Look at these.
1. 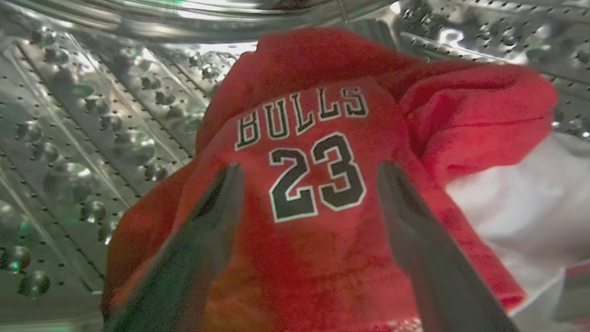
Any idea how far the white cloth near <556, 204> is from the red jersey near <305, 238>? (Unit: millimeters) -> 98
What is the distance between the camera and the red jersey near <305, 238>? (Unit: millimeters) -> 121
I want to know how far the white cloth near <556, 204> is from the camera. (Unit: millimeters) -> 125
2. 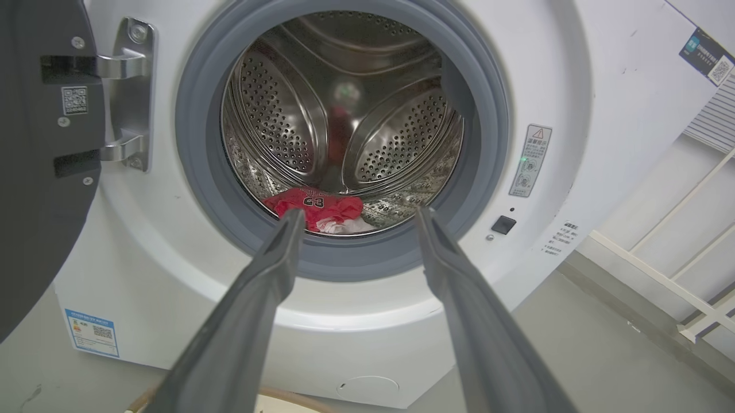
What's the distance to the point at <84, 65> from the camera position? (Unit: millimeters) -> 201
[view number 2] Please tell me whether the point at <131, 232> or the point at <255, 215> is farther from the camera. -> point at <255, 215>
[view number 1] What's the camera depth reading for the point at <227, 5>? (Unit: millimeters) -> 316
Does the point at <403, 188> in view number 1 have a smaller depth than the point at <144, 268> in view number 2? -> Yes.
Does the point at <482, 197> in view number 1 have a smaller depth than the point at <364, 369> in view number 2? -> Yes.
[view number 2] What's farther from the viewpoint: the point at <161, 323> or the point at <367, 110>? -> point at <367, 110>
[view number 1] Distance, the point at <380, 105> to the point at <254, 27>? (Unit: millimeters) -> 218
